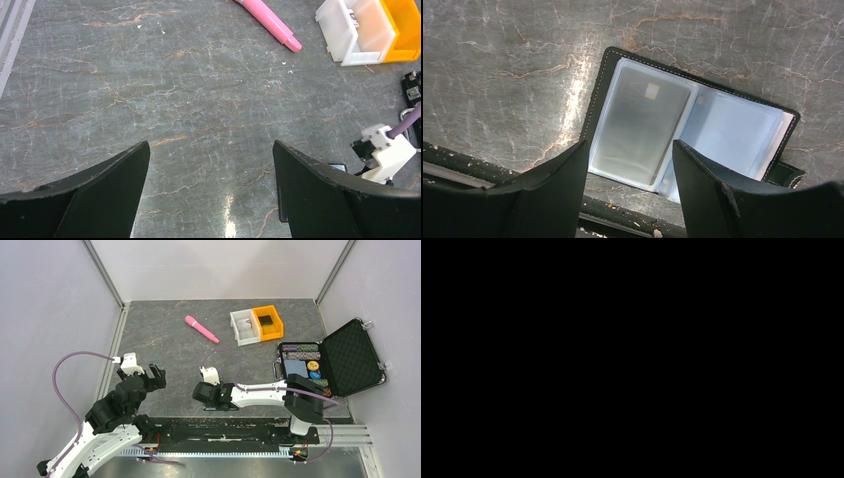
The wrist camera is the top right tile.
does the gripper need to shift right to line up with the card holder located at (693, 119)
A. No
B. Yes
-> B
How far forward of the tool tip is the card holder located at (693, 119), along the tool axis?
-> 22 mm
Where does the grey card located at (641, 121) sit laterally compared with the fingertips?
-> Right 8 mm
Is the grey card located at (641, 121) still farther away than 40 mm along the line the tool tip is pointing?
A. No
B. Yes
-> A
